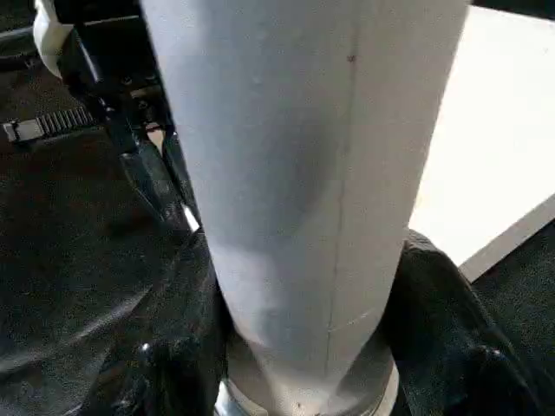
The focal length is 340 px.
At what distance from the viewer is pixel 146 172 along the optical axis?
0.597 feet

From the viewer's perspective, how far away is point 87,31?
0.15 metres

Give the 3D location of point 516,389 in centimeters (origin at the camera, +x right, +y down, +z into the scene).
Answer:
(3.7, 2.8, 5.3)

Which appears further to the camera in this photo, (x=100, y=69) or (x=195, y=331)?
(x=100, y=69)

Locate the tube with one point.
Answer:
[295, 173]

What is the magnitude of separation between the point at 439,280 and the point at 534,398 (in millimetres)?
26

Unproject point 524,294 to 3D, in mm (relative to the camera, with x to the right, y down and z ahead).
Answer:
(119, 41, 163)

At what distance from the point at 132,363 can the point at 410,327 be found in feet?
0.19

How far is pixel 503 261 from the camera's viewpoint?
0.585ft

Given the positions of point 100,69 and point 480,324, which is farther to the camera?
point 100,69

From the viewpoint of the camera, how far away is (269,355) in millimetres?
79

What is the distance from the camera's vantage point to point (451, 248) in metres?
0.18

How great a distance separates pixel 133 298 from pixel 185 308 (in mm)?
112

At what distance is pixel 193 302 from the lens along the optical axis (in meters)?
0.07

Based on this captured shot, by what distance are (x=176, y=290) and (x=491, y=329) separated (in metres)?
0.06

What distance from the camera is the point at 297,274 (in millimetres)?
61

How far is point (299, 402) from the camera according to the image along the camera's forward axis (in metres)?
0.09

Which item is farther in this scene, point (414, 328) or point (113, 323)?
point (113, 323)
